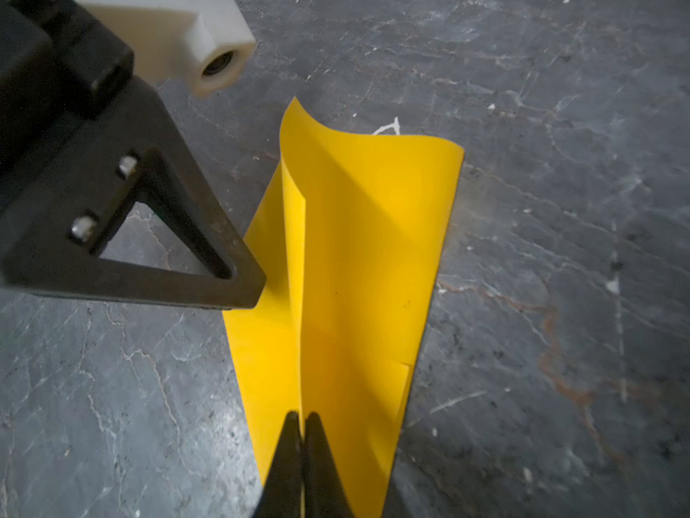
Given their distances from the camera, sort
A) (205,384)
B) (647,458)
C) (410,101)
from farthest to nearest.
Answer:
(410,101) > (205,384) > (647,458)

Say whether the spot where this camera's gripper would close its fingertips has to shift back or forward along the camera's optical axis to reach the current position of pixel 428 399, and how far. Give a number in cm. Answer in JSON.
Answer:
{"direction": "forward", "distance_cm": 1.8}

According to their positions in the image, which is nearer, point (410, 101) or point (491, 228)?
point (491, 228)

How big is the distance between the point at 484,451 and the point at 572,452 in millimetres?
24

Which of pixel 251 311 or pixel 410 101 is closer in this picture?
pixel 251 311

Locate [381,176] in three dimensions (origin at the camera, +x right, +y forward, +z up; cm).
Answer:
(1.7, 14.9, 3.8)

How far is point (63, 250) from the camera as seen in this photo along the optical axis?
0.218ft

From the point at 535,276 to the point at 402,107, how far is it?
0.352 ft

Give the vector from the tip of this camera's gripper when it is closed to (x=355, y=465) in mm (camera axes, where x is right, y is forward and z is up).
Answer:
(18, 10, -17)

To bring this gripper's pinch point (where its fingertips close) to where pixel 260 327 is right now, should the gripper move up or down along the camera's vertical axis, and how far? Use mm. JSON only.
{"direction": "up", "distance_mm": 21}

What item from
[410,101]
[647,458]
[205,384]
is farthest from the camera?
[410,101]

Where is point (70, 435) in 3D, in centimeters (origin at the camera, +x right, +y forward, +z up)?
(-13.7, 12.6, -8.3)

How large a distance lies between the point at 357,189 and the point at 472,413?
0.324 ft

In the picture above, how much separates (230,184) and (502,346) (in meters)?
0.159

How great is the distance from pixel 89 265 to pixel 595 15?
0.251m

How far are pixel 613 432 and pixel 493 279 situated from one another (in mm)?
53

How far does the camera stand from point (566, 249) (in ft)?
0.408

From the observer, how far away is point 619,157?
136 mm

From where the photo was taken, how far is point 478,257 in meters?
0.129

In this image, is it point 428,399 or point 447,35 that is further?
point 447,35

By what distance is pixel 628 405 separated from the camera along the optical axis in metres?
0.103

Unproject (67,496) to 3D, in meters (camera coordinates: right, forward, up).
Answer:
(-0.127, 0.115, -0.102)

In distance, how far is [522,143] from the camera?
147 millimetres

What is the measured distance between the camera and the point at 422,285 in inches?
4.99

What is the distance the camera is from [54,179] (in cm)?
6.5

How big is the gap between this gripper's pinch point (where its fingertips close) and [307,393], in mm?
13

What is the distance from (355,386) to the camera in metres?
0.113
